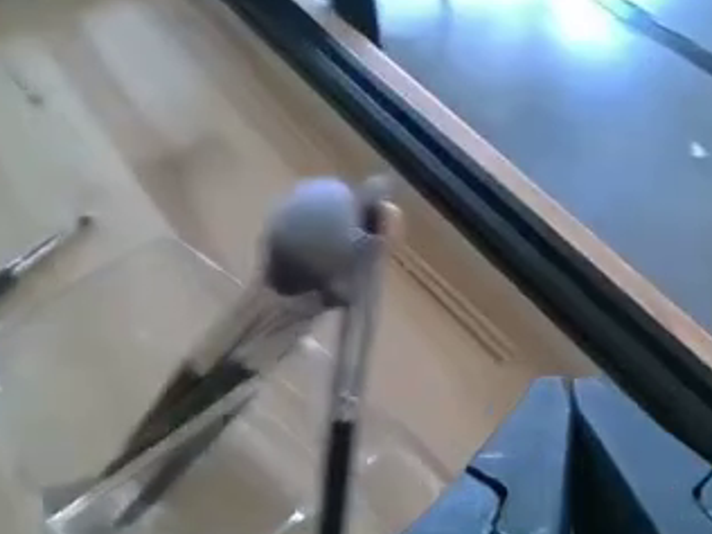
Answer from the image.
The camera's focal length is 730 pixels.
**Give me the range from the camera to the spot at (100, 147). Reply in plain English.**
36.9 centimetres from the camera.

**Give me the range from the camera to the pale round-tipped brush at (321, 303). Reply in plain English.**
It's 15.5 centimetres away.

**From the pale round-tipped brush at (321, 303), how far is the spot at (613, 456)? Reply in plain English.**
About 8.8 centimetres, straight-line.

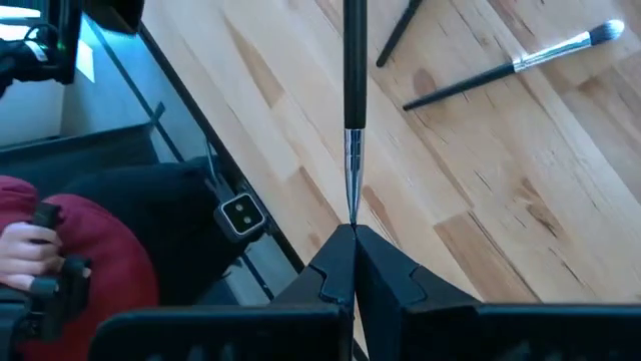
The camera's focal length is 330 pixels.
**Give me the range from the camera to the spot at (605, 242). Reply in plain English.**
22.1 centimetres from the camera.

**Give me the range from the camera to the spot at (479, 283). Reply in plain English.**
It's 28.5 centimetres away.

**From the spot at (48, 44), how far is the spot at (201, 20)? Reply in plain English.**
About 38.6 centimetres, straight-line.

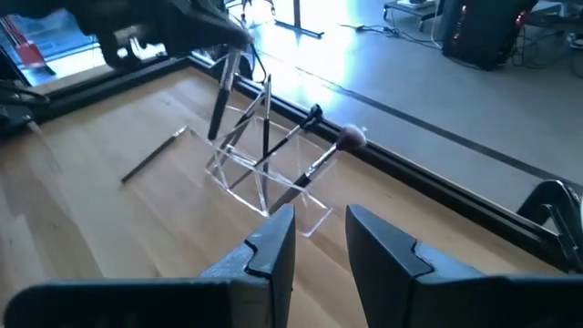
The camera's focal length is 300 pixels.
**Give me the range from the camera to the spot at (17, 160). Reply in plain English.**
44.6 centimetres from the camera.

**Give me the range from the camera to the spot at (66, 124). Reply in plain English.**
It's 51.5 centimetres away.

**From the spot at (117, 147), how far is the spot at (299, 51)? Reply in plain English.**
About 254.4 centimetres, straight-line.

